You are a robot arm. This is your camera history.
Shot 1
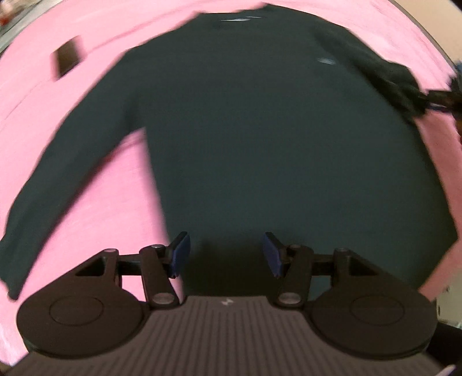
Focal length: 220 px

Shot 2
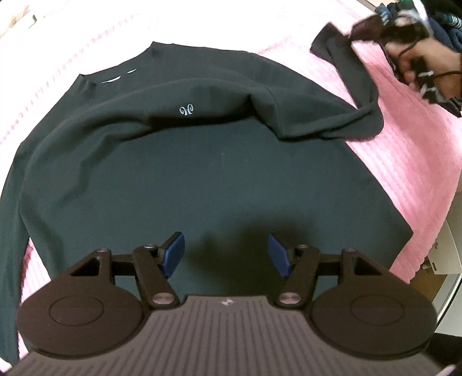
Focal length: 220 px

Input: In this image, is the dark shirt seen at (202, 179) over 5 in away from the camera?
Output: Yes
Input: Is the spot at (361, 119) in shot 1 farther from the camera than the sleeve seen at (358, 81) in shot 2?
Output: No
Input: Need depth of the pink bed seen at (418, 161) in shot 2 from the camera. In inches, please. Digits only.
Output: 12.3
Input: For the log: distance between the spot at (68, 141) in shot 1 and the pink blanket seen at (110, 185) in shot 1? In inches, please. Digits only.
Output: 4.4
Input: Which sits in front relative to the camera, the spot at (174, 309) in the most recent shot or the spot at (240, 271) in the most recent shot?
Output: spot at (174, 309) in the most recent shot
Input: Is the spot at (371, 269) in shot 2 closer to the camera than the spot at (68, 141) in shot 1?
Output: Yes
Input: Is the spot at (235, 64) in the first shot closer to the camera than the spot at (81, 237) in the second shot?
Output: No
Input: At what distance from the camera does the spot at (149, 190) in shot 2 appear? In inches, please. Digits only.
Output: 10.2
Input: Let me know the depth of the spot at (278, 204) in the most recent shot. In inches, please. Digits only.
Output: 10.5
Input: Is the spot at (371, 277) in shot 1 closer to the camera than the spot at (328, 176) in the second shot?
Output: Yes
